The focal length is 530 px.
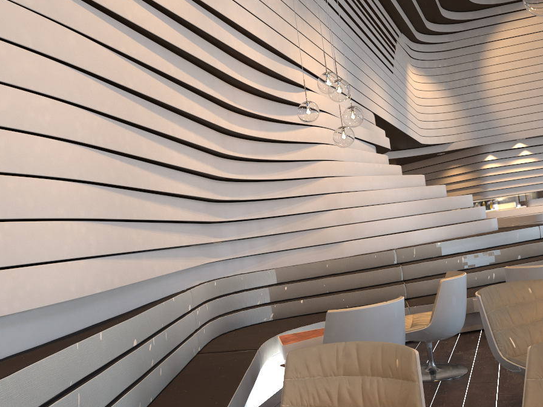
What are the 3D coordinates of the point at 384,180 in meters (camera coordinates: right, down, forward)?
(1.38, -0.28, 6.63)

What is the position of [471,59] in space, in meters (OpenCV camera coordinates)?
(4.71, -3.36, 13.03)

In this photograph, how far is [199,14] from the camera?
12.3ft

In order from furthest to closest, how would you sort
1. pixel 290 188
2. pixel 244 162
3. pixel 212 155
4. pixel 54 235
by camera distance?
pixel 290 188 → pixel 244 162 → pixel 212 155 → pixel 54 235

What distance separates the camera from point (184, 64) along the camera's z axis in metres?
3.70

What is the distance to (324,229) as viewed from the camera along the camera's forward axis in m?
5.79

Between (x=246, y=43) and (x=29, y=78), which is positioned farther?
(x=246, y=43)

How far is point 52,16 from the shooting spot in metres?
2.47

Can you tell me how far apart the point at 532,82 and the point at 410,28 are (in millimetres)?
3310

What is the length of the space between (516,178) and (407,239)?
8.50m

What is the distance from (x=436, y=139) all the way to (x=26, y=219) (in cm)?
1188

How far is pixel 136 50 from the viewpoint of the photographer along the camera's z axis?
312cm

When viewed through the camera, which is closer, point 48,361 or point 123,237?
point 48,361

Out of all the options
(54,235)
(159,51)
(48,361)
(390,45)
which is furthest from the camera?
(390,45)

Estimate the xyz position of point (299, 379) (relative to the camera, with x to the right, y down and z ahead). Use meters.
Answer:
(0.11, 0.72, 2.13)

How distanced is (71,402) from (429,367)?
2963 millimetres

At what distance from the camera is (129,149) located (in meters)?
3.01

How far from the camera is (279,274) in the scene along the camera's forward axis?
18.4 ft

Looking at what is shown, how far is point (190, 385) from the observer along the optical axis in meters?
3.29

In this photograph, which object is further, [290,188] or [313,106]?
[290,188]

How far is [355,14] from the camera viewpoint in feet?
26.2

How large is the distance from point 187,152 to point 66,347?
2004 millimetres

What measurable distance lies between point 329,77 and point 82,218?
2.41 meters
